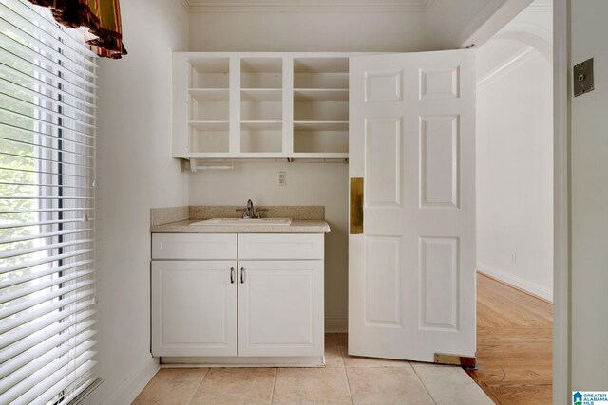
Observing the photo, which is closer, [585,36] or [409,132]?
[585,36]

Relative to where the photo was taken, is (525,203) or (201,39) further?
(525,203)

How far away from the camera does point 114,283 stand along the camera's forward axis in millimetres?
1729

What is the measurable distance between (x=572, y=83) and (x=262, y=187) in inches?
83.2

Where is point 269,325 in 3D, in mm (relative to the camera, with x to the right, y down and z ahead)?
(-226, 805, 2172)

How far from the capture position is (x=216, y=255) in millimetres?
2176

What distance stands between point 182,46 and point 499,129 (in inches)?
167

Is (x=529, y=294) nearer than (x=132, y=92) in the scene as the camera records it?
No

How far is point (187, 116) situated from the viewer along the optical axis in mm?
2537

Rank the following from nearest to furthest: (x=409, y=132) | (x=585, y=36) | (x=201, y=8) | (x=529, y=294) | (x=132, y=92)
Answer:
(x=585, y=36) → (x=132, y=92) → (x=409, y=132) → (x=201, y=8) → (x=529, y=294)

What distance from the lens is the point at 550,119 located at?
3.72 metres

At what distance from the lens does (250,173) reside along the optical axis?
2842 mm

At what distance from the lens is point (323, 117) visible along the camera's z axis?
2.84 metres

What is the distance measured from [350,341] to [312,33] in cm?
248

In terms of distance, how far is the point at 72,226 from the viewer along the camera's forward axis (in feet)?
4.71

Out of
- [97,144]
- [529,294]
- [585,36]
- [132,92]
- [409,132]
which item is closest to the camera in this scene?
[585,36]

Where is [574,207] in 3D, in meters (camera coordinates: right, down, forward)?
(1.05, 0.02, 1.30)

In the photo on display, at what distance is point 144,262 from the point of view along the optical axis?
2072 millimetres

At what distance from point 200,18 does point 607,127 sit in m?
2.87

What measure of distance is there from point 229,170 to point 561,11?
2.29 metres

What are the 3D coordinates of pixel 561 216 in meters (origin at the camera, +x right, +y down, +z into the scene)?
(1.04, 0.06, 1.35)

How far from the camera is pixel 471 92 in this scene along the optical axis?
220 cm

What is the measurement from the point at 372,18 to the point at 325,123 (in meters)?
1.08
